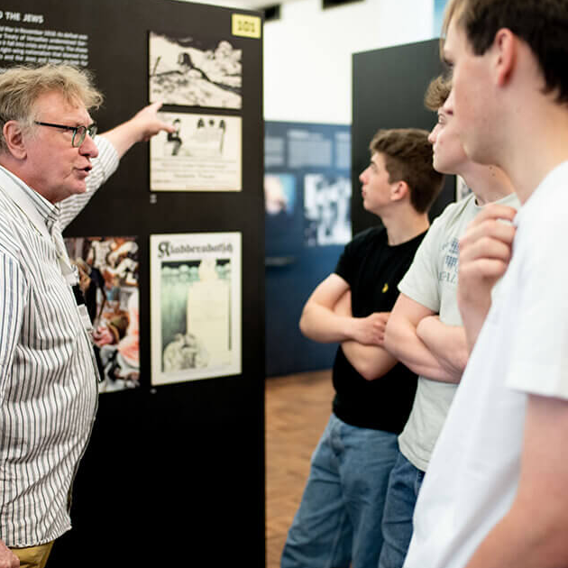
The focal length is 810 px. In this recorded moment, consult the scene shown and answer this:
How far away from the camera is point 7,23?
2.46m

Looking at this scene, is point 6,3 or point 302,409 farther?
point 302,409

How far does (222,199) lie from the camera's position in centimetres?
296

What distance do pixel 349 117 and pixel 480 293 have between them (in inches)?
349

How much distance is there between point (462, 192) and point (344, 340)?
843mm

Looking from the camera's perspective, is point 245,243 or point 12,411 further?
point 245,243

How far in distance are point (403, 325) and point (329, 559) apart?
0.98 m

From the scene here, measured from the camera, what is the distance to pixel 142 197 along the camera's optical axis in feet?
9.14

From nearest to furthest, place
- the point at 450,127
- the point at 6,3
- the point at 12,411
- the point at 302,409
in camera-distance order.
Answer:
the point at 450,127 → the point at 12,411 → the point at 6,3 → the point at 302,409

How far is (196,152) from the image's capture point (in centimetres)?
288

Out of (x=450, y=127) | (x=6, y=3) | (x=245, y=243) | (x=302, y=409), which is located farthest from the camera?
(x=302, y=409)

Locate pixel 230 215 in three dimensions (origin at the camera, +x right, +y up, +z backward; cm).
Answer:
(-20, 25, -298)

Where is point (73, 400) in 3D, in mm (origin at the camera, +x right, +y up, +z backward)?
(-519, -288, -2002)

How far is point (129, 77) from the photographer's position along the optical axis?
2.72 meters

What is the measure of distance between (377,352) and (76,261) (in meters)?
1.01

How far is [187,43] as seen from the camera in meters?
2.83

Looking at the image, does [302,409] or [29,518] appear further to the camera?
[302,409]

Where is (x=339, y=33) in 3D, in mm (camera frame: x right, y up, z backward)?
(645, 2912, -9368)

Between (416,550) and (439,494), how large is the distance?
0.33ft

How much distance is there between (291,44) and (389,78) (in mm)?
6770

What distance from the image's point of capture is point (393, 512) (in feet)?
7.35

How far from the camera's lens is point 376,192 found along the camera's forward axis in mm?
2708

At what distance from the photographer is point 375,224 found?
3511mm
